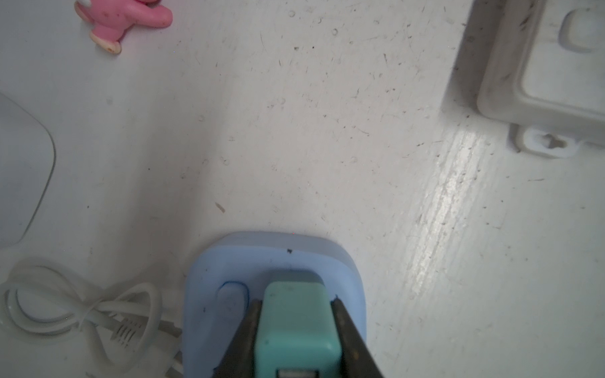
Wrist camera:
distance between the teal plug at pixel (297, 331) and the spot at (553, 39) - 5.8 inches
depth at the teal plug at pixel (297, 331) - 2.7 inches
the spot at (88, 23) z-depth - 5.9 inches
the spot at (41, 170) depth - 6.0 inches
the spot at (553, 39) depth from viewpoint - 3.8 inches
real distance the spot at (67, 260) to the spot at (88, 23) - 6.4 inches
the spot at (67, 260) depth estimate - 6.5 inches
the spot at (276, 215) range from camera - 5.7 inches
